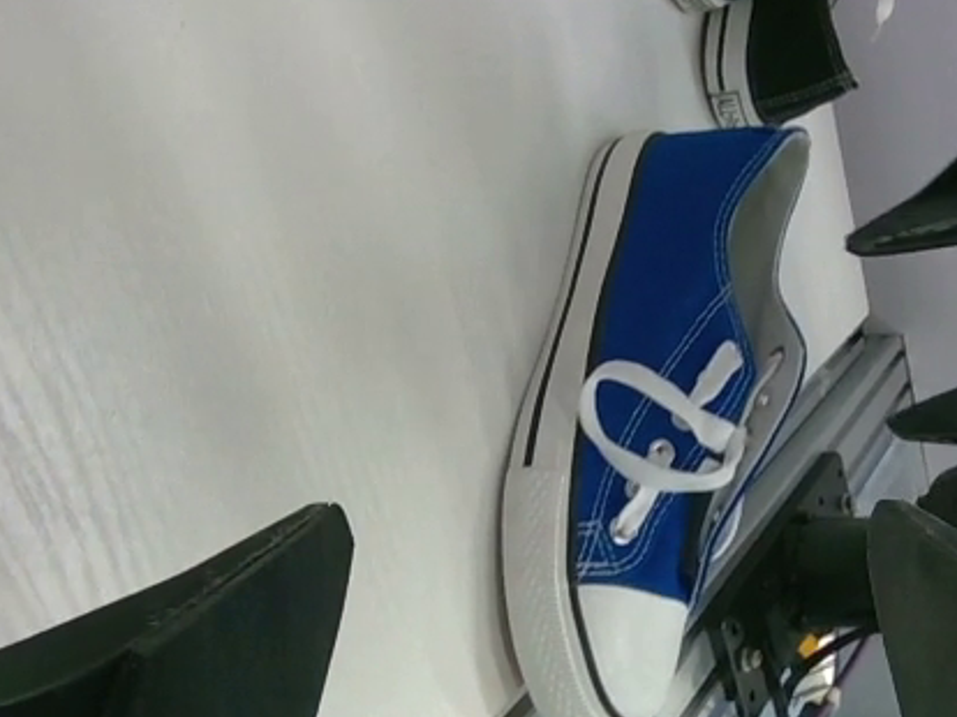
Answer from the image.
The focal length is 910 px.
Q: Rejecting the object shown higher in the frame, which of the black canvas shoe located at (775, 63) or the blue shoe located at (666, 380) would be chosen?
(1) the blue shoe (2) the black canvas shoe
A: 1
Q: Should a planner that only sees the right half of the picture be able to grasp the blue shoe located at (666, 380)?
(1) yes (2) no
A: 1
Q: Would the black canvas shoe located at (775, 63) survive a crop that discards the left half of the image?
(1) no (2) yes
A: 2
